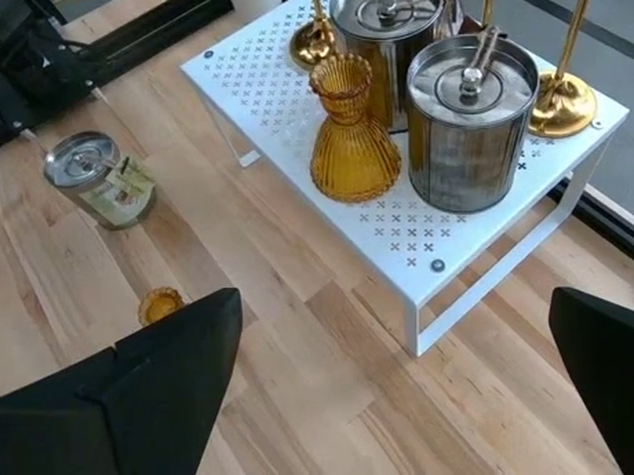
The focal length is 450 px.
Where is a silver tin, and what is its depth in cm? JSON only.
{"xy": [466, 128], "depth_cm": 24.2}
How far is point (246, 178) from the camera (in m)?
0.547
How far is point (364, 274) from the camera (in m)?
0.467
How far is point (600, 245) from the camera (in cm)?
45.4
